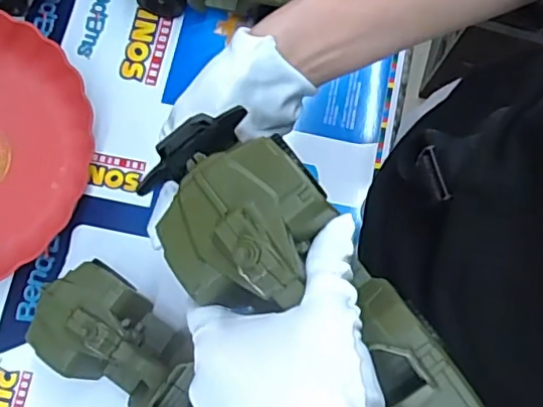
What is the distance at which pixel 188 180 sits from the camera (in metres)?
0.282

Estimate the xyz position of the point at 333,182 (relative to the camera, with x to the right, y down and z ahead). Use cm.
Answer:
(7.5, -2.5, 69.6)

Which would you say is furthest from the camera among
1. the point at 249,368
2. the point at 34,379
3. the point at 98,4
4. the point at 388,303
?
the point at 98,4

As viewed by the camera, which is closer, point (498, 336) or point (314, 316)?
point (314, 316)

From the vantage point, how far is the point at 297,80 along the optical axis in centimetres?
32.7

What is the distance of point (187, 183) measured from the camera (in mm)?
283

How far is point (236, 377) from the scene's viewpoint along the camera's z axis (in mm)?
243

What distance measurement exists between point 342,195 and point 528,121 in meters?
0.436

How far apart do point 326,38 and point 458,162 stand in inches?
4.00

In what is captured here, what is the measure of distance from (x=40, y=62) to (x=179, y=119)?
24.6 cm

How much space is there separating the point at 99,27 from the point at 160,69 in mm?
73

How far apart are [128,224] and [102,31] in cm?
18.8

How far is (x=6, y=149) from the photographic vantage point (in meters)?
0.518

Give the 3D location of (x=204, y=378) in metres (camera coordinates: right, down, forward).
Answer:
(-0.030, 0.077, 0.254)

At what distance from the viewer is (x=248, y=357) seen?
243 millimetres

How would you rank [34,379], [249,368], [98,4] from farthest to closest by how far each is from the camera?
[98,4], [34,379], [249,368]

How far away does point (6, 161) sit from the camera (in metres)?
0.517

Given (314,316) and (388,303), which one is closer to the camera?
(314,316)

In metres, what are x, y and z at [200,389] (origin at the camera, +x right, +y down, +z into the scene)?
(-0.032, 0.083, 0.255)

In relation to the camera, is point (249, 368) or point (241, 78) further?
point (241, 78)

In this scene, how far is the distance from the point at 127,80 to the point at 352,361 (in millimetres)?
387

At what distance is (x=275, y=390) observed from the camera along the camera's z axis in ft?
0.769

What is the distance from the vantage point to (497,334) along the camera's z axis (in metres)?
0.283
